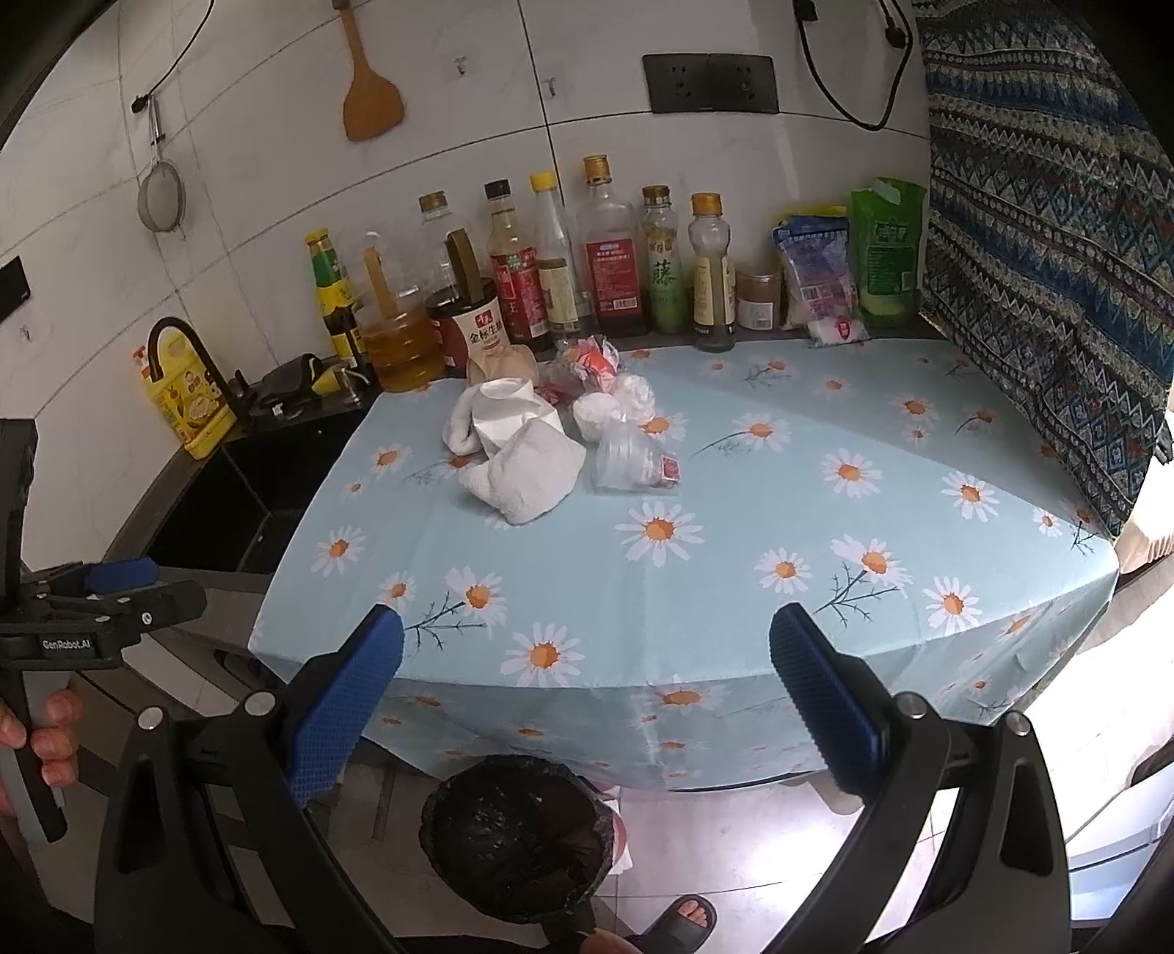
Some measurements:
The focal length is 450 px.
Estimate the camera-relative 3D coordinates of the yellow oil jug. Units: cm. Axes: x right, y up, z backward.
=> (-71.9, 16.7, -61.5)
